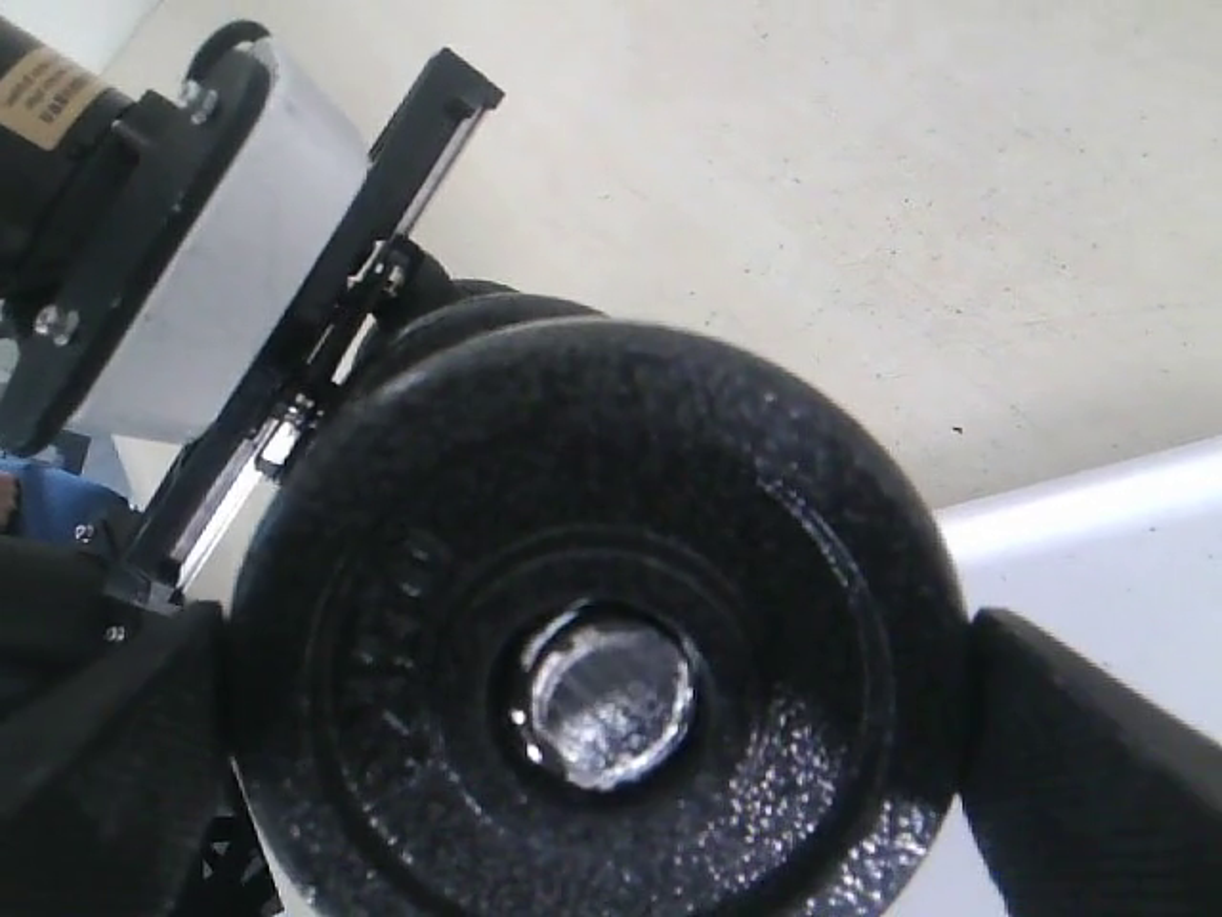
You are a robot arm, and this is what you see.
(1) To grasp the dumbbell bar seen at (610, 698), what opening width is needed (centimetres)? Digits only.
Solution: 1.5
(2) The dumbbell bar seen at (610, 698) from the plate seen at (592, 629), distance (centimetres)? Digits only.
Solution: 0.6
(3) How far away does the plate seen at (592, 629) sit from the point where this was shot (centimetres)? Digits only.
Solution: 9.0
